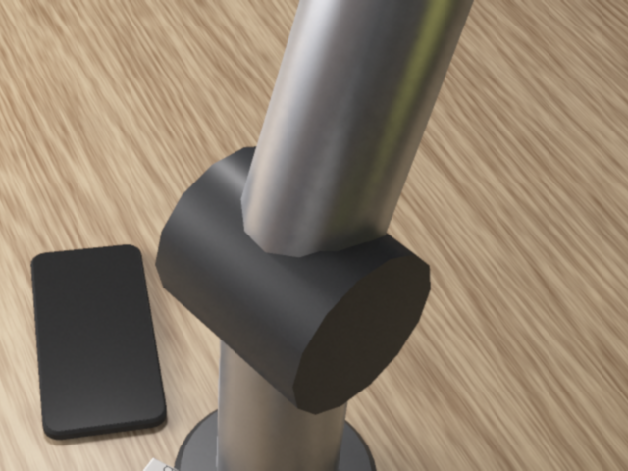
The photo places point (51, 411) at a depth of 729 millimeters.
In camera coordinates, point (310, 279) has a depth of 514 millimeters.
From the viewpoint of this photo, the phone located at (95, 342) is 770 millimeters away.
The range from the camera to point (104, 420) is 727 millimeters.
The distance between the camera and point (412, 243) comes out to 867 millimeters.
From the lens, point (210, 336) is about 791 millimeters away.
